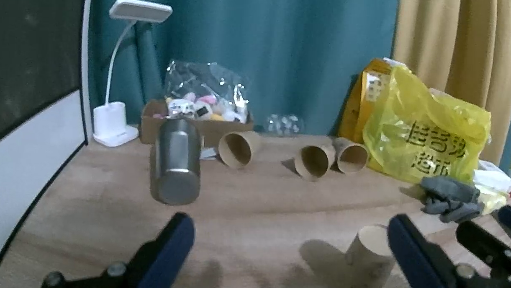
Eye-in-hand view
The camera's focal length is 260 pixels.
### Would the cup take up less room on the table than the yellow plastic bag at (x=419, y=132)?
Yes

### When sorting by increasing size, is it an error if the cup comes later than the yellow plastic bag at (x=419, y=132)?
Yes

